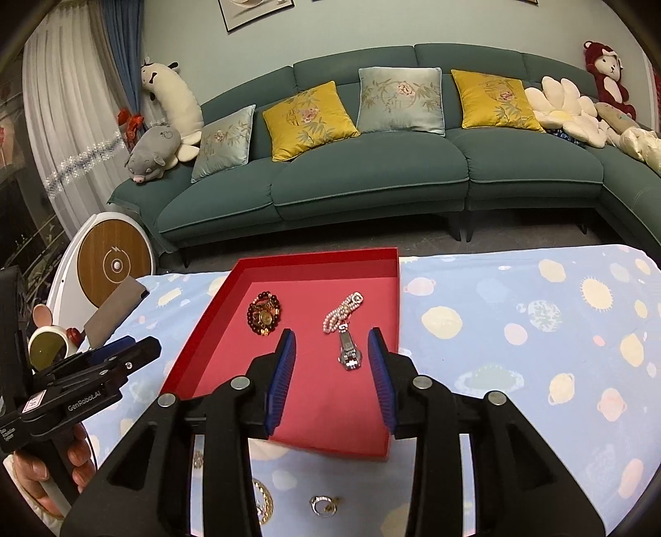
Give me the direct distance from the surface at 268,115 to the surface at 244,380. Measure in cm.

140.8 cm

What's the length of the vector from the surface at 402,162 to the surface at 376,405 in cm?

76.7 cm

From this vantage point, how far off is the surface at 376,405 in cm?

21.3 cm

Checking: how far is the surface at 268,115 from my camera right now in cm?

115.3 cm

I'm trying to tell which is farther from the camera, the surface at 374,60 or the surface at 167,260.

the surface at 167,260

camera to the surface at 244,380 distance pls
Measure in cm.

7.6 cm

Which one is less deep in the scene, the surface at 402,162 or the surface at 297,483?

the surface at 297,483

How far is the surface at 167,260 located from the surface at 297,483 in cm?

163.9 cm

